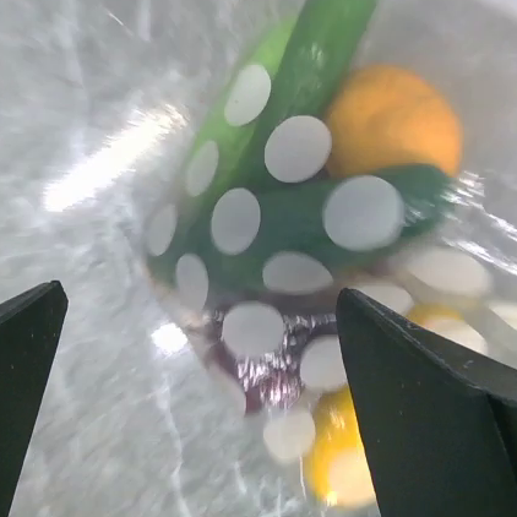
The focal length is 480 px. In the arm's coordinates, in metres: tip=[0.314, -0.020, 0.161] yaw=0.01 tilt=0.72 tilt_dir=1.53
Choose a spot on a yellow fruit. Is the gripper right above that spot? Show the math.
Yellow fruit: at (388, 119)
Going straight down, the gripper lands at: (200, 246)
Error right in the picture ≈ 0.078 m
Error up in the picture ≈ 0.059 m
Picture right, in the arm's axes = (cos(yaw), sin(yaw)) = (cos(0.01), sin(0.01)) = (1.000, 0.010)
Picture up, in the arm's axes = (-sin(yaw), cos(yaw)) = (-0.010, 1.000)
Move = error right · picture right + error up · picture up = 0.078 · (1.000, 0.010) + 0.059 · (-0.010, 1.000) = (0.077, 0.060) m
New position = tip + move = (0.314, -0.020) + (0.077, 0.060) = (0.391, 0.040) m
Distance to move = √(0.077² + 0.060²) = 0.098 m
Lined up (within 0.02 m)? 0.098 ≥ 0.02, so no
